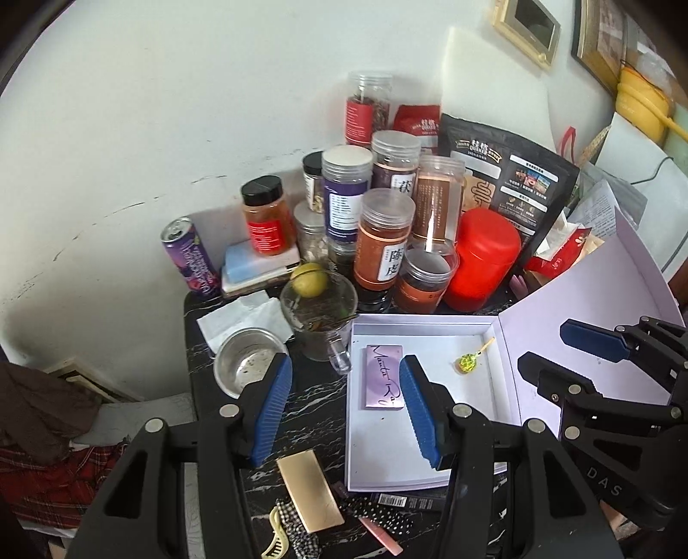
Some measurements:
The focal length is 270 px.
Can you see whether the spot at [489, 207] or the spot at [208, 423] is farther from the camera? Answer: The spot at [489, 207]
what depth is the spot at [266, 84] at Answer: 24.6 centimetres
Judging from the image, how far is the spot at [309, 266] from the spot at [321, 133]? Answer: 20.2 centimetres
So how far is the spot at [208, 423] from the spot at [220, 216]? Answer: 37.0 centimetres
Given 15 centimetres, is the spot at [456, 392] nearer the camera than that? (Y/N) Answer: N
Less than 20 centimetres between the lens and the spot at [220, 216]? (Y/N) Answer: N
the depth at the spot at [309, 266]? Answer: 39.8 centimetres
